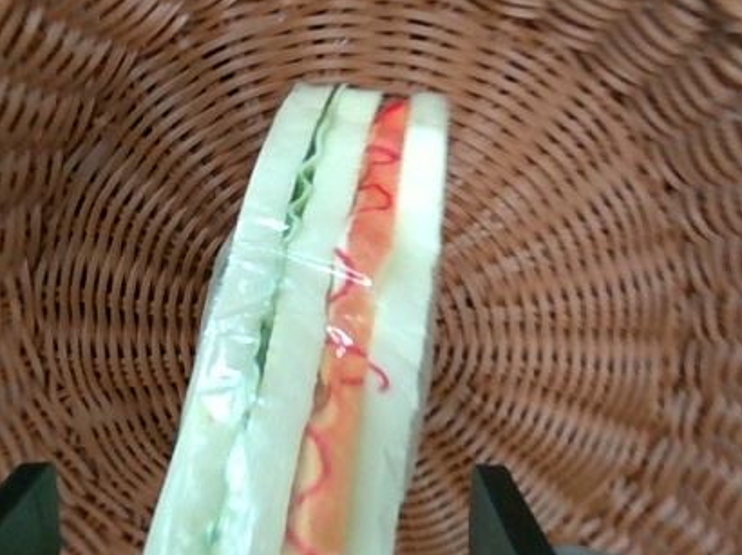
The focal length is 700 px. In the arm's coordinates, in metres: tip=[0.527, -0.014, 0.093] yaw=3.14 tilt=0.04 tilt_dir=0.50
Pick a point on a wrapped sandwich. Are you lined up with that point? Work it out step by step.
Wrapped sandwich: at (308, 405)
Spot straight below the gripper: (269, 476)
Error right in the picture ~ 0.010 m
Error up in the picture ~ 0.022 m
Picture right, in the arm's axes = (cos(yaw), sin(yaw)) = (cos(3.14), sin(3.14)) = (-1.000, 0.002)
Picture up, in the arm's axes = (-sin(yaw), cos(yaw)) = (-0.002, -1.000)
Move = error right * picture right + error up * picture up = 0.010 * (-1.000, 0.002) + 0.022 * (-0.002, -1.000) = (-0.010, -0.022) m
Target = tip + move = (0.527, -0.014) + (-0.010, -0.022) = (0.517, -0.036) m
Distance to move = sqrt((-0.010)**2 + (-0.022)**2) = 0.024 m
Lined up (within 0.02 m)? 0.024 >= 0.02, so no
